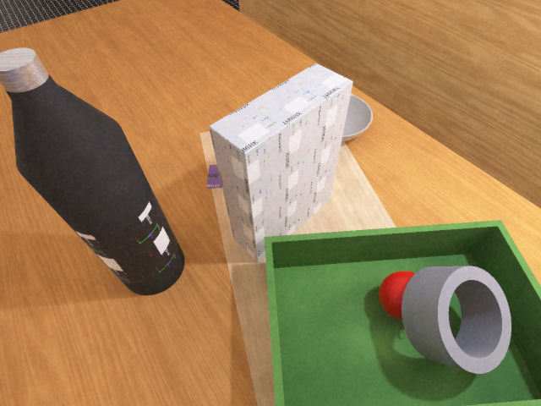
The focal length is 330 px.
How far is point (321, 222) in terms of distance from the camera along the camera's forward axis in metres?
0.507

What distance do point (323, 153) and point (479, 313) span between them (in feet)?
0.841

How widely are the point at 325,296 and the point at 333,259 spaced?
5.1cm

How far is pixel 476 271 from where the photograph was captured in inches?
13.59

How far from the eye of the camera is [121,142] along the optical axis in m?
0.284

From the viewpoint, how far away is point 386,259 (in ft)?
1.507

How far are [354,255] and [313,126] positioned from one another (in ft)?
0.630

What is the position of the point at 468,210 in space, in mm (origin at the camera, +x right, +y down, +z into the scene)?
(312, 11, 514)

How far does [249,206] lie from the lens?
1.193 ft

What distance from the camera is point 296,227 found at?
0.495 m

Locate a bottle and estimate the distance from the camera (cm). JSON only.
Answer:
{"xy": [89, 176], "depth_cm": 26.4}

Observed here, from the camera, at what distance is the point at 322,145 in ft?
1.301

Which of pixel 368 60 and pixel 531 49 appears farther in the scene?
pixel 368 60

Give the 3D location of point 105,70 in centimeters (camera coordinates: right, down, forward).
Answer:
(-39.9, -32.0, 78.8)

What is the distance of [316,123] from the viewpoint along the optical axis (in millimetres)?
356

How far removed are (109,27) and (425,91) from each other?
2.866 ft

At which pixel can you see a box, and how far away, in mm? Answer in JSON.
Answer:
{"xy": [281, 155], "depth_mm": 341}

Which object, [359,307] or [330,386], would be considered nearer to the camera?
[330,386]

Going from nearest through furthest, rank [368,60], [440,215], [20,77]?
[20,77], [440,215], [368,60]
